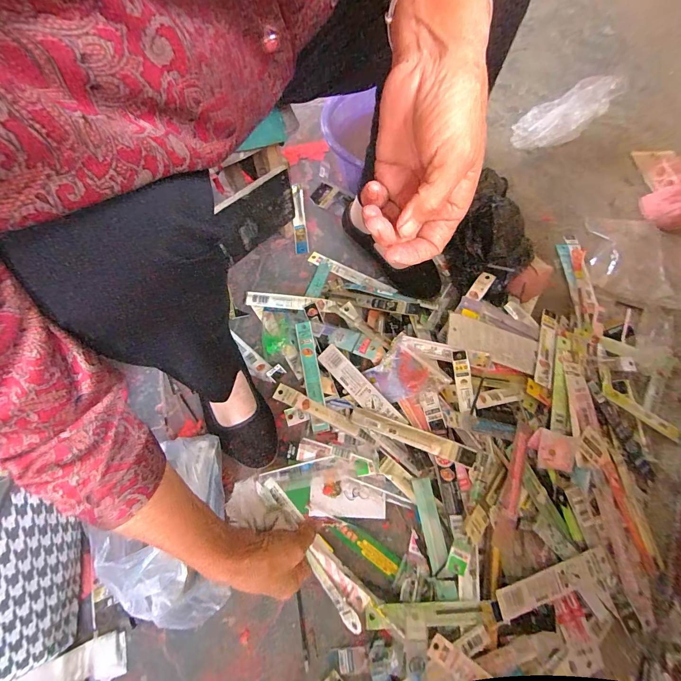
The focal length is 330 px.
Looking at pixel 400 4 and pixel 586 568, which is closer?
pixel 400 4

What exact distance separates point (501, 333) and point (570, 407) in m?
0.15

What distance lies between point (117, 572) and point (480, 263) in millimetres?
650

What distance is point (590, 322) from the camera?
60.4 cm

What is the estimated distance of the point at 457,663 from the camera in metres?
0.40

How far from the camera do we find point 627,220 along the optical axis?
70.1cm

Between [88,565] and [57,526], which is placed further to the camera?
[88,565]

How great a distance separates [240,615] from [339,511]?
0.17m

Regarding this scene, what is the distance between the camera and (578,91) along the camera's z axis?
70.7cm

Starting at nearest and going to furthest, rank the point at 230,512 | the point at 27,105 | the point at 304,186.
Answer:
the point at 27,105, the point at 230,512, the point at 304,186

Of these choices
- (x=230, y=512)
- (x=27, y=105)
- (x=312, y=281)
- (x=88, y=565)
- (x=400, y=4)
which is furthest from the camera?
(x=312, y=281)

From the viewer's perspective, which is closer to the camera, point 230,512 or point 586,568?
point 230,512

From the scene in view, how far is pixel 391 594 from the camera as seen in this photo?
442 mm

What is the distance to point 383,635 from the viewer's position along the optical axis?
1.373ft

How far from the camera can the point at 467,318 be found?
1.748 feet

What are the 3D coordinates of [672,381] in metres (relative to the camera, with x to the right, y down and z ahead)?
(0.589, 0.073, 0.592)

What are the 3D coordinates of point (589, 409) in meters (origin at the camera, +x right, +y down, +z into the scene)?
(0.377, 0.105, 0.505)

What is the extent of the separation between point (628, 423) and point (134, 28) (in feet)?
2.40

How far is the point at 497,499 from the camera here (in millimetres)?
445

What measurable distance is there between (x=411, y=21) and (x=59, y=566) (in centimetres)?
60.1

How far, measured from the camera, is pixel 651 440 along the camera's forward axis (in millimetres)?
550

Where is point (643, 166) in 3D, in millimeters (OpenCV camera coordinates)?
(702, -402, 772)

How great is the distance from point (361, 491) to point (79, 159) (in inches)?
18.98
